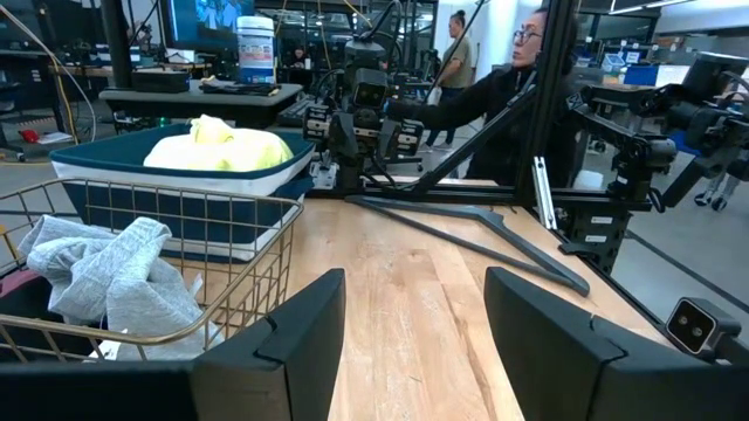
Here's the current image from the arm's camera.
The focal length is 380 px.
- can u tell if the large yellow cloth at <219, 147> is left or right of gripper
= left
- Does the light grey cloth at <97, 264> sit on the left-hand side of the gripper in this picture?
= yep
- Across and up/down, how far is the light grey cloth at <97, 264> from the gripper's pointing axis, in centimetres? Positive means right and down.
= (-21.5, 7.3)
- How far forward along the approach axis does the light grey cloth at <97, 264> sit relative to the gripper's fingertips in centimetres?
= 14.8
